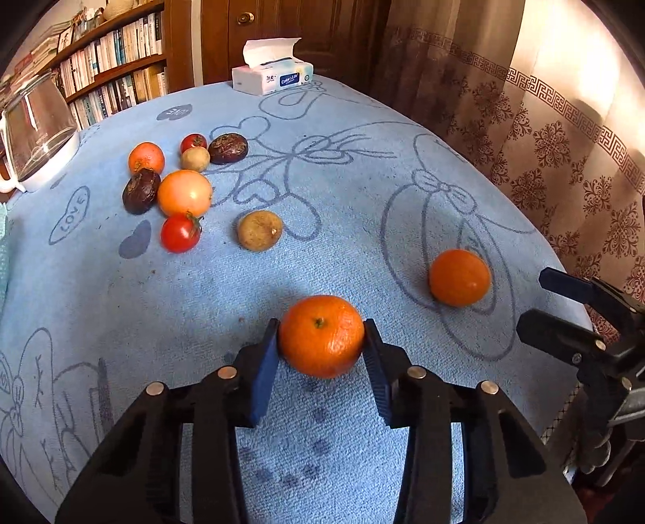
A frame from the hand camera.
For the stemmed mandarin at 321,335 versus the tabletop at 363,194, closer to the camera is the stemmed mandarin.
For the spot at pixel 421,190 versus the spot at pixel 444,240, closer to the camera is the spot at pixel 444,240.
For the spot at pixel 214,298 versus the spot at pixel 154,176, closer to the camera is the spot at pixel 214,298.
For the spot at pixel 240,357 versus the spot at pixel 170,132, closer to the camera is the spot at pixel 240,357.
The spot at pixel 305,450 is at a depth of 9.0cm.
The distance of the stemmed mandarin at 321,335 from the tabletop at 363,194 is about 14.1cm.
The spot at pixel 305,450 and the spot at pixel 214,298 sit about 9.5cm from each other.
